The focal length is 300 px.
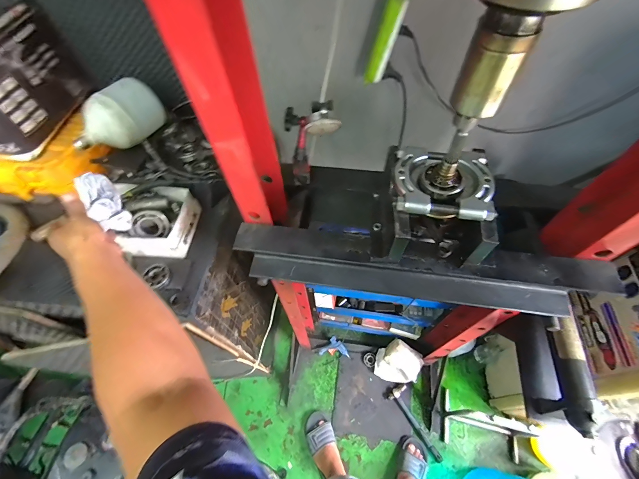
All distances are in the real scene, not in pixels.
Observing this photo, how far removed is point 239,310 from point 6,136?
2.060 feet

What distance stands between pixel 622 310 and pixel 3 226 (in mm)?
1468

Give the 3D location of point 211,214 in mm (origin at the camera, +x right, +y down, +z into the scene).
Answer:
(-261, -61, 712)

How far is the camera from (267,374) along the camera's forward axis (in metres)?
1.322

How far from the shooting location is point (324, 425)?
1.230 m

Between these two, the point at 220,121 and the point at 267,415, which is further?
the point at 267,415

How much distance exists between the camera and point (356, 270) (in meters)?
0.577

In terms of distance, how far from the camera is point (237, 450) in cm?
23.5

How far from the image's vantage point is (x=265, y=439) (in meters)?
1.237

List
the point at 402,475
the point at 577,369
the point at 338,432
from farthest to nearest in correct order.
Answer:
1. the point at 338,432
2. the point at 402,475
3. the point at 577,369

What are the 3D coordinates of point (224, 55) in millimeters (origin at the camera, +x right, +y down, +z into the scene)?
(-110, -213, 342)

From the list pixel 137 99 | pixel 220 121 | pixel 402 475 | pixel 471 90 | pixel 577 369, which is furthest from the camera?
pixel 402 475

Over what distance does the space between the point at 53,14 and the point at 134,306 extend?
0.724 metres

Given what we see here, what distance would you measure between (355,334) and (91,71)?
1.317 metres

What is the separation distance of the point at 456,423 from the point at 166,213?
1.363 meters

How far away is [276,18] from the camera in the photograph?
0.603 m

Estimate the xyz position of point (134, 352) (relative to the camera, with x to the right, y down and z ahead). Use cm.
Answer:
(-19.8, 12.1, 31.8)

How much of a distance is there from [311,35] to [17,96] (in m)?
0.601

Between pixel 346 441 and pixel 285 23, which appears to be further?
pixel 346 441

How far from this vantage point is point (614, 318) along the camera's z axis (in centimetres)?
71.0

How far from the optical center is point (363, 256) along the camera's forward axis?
478mm

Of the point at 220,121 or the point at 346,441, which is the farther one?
the point at 346,441

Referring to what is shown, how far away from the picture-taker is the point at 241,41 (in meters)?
0.346
